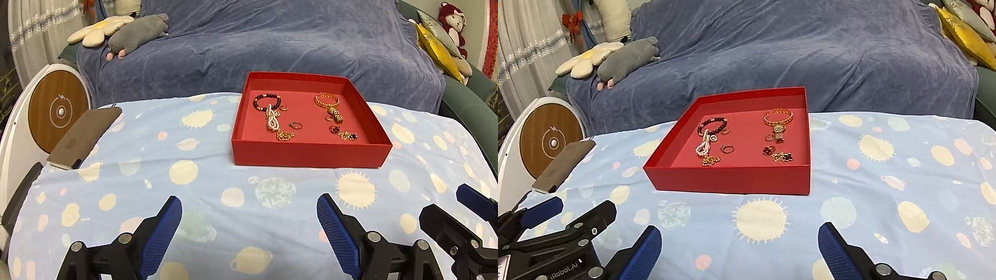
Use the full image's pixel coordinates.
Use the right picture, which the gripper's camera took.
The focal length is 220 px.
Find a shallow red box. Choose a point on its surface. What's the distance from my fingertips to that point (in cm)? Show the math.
Where the fingertips would meet: pixel (740, 225), depth: about 12.9 cm
Shallow red box: pixel (731, 183), depth: about 28.5 cm
Forward = object depth - fingertip depth = 28.5 - 12.9 = 15.6 cm
Right of the fingertips: about -1.0 cm
Down from the fingertips: about -1.3 cm
Straight-line distance = sqrt(forward^2 + right^2 + down^2) = sqrt(15.6^2 + (-1.0)^2 + (-1.3)^2) = 15.7 cm
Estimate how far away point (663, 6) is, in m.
1.21
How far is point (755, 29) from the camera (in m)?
1.01
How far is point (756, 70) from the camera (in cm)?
78.8
